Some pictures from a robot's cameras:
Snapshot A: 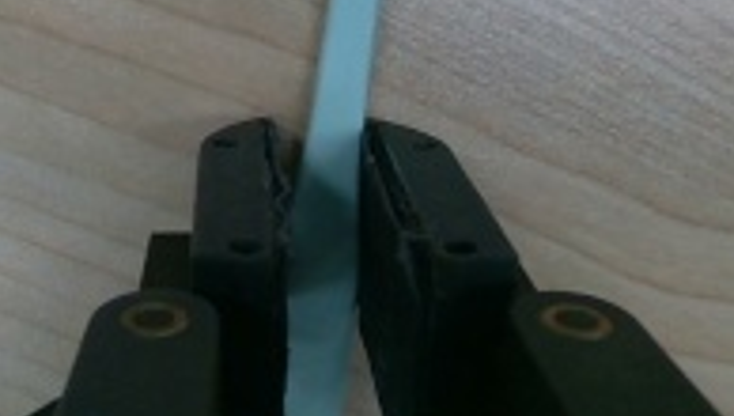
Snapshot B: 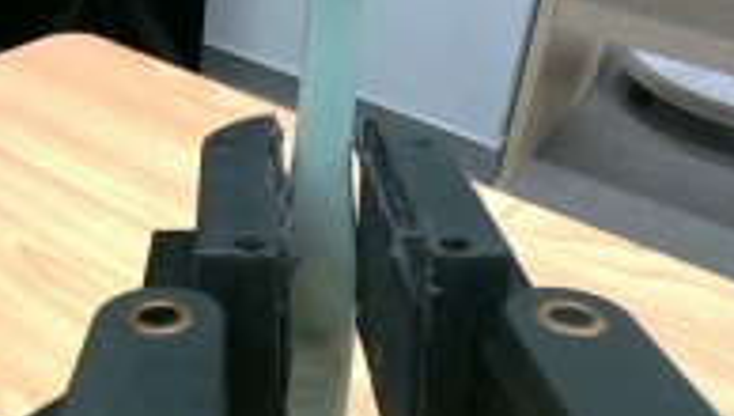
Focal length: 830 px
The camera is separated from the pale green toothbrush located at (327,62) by 10 centimetres.
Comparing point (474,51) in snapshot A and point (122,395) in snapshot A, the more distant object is point (474,51) in snapshot A.
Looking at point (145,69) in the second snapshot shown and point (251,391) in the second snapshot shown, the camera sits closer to point (251,391) in the second snapshot shown.
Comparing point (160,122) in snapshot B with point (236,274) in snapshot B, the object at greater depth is point (160,122) in snapshot B.
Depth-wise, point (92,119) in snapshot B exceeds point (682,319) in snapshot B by 7 centimetres.
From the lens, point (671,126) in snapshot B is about 198 centimetres away.
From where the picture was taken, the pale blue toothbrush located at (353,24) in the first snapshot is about 10 centimetres away.
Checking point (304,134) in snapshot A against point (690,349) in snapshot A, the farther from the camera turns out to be point (690,349) in snapshot A.
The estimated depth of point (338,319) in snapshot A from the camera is 9 centimetres.
